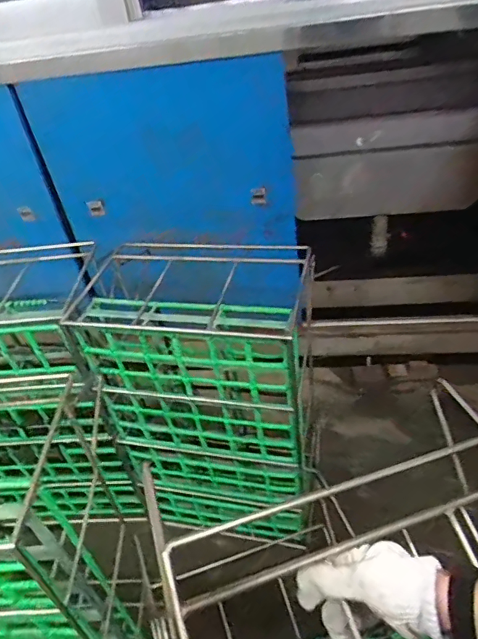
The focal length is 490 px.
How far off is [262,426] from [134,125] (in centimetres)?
96.9

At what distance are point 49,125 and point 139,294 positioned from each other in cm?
58.1

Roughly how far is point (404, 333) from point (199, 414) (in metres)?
0.90

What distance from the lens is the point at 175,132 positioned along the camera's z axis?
4.812 ft

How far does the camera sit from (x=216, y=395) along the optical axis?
1147 millimetres

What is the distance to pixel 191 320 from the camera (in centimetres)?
106.6

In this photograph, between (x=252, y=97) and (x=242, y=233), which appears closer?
(x=252, y=97)

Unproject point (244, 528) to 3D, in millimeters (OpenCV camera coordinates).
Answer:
(15, 611, 1442)

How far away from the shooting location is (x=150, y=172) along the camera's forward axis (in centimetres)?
159.3

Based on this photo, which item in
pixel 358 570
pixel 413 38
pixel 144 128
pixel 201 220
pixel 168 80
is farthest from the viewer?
pixel 201 220

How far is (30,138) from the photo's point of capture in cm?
144.3

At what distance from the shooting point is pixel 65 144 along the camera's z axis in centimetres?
150.2

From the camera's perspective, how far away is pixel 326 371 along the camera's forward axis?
6.305 feet

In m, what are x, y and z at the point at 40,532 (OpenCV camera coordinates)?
(-0.313, 0.335, 0.777)

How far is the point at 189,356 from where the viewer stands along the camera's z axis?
1.07 meters

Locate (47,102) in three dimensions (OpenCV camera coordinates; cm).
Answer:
(-54.9, -61.9, 141.4)

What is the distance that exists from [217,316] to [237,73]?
0.64 meters

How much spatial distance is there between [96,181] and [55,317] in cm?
70.4

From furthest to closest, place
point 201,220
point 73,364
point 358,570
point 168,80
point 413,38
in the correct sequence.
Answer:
point 201,220 > point 168,80 > point 73,364 > point 413,38 > point 358,570

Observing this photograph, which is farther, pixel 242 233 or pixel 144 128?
pixel 242 233

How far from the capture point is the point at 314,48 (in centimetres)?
177.5

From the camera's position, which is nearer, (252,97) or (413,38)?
(413,38)

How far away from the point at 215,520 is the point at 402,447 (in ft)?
2.22
